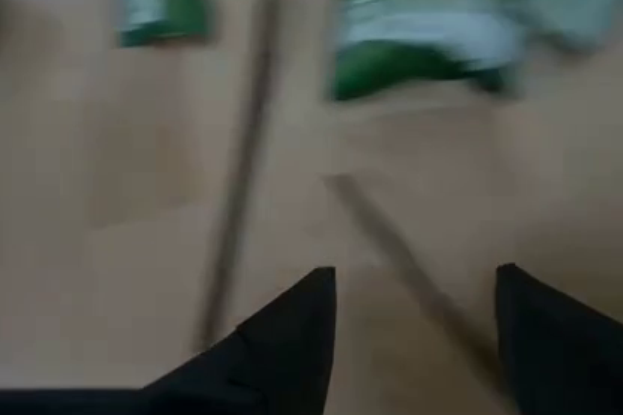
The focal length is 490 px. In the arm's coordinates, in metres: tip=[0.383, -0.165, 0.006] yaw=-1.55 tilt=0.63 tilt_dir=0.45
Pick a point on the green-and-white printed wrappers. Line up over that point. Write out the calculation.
Green-and-white printed wrappers: at (418, 30)
Spot straight below the gripper: (420, 291)
Error right in the picture ≈ 0.003 m
Error up in the picture ≈ 0.058 m
Picture right, in the arm's axes = (cos(yaw), sin(yaw)) = (cos(-1.55), sin(-1.55)) = (0.021, -1.000)
Picture up, in the arm's axes = (-sin(yaw), cos(yaw)) = (1.000, 0.021)
Move = error right * picture right + error up * picture up = 0.003 * (0.021, -1.000) + 0.058 * (1.000, 0.021) = (0.058, -0.002) m
Goal = tip + move = (0.383, -0.165) + (0.058, -0.002) = (0.441, -0.167) m
Length of the move = sqrt(0.058^2 + (-0.002)^2) = 0.058 m
Lined up before moving (within 0.02 m)? 0.058 >= 0.02, so no
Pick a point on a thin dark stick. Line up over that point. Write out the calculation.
Thin dark stick: at (240, 158)
Spot straight below the gripper: (420, 291)
Error right in the picture ≈ -0.049 m
Error up in the picture ≈ 0.036 m
Picture right, in the arm's axes = (cos(yaw), sin(yaw)) = (cos(-1.55), sin(-1.55)) = (0.021, -1.000)
Picture up, in the arm's axes = (-sin(yaw), cos(yaw)) = (1.000, 0.021)
Move = error right * picture right + error up * picture up = -0.049 * (0.021, -1.000) + 0.036 * (1.000, 0.021) = (0.035, 0.050) m
Goal = tip + move = (0.383, -0.165) + (0.035, 0.050) = (0.418, -0.115) m
Length of the move = sqrt(0.035^2 + 0.050^2) = 0.061 m
Lined up before moving (within 0.02 m)? 0.061 >= 0.02, so no
